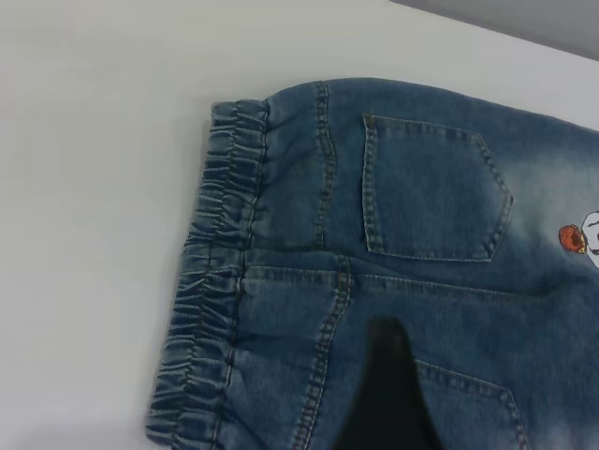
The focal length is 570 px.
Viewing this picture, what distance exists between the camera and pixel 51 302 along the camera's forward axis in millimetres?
361

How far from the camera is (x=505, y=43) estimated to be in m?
0.57

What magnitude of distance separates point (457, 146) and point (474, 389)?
0.20m

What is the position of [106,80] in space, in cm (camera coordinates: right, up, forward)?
(-14.6, 11.2, 42.6)

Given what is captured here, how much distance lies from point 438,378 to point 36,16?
1.293 feet

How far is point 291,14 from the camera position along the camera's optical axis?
498mm

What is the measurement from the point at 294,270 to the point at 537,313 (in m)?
0.19

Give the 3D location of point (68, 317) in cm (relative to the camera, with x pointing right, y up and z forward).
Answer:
(-14.7, -5.3, 36.1)

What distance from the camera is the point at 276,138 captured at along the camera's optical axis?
1.402 ft

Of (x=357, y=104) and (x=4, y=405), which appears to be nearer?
(x=4, y=405)

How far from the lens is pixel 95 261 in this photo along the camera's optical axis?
1.237 ft

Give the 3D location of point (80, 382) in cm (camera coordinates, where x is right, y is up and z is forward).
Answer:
(-13.6, -9.1, 35.0)

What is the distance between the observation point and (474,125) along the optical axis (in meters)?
0.50

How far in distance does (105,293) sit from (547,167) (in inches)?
14.99

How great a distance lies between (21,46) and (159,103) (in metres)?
0.10

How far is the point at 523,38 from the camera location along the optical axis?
60.8 cm

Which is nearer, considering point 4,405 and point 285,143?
point 4,405

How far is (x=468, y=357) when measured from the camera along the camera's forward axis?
1.369 ft

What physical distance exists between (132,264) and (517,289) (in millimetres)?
289

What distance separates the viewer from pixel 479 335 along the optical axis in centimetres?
42.4
